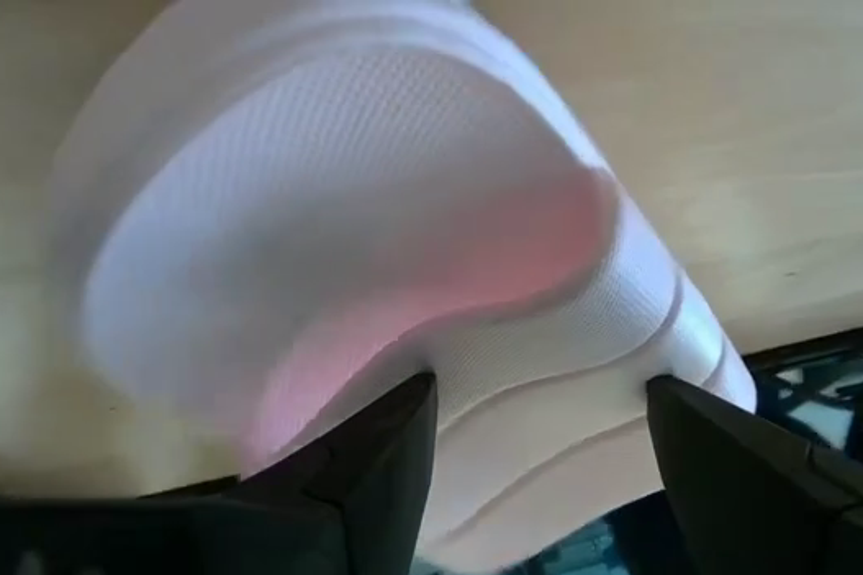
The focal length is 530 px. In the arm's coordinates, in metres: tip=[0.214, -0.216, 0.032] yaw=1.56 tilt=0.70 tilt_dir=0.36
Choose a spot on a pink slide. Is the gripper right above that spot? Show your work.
Pink slide: at (405, 166)
Where the gripper would land: (530, 393)
Error right in the image: about -0.014 m
Error up in the image: about 0.040 m
Image right, in the arm's axes = (cos(yaw), sin(yaw)) = (cos(1.56), sin(1.56)) = (0.011, 1.000)
Image up, in the arm's axes = (-sin(yaw), cos(yaw)) = (-1.000, 0.011)
Move = error right * image right + error up * image up = -0.014 * (0.011, 1.000) + 0.040 * (-1.000, 0.011) = (-0.040, -0.014) m
Goal = tip + move = (0.214, -0.216) + (-0.040, -0.014) = (0.174, -0.230) m
Length of the move = sqrt((-0.040)^2 + (-0.014)^2) = 0.042 m
Lined up (within 0.02 m)? 0.042 >= 0.02, so no
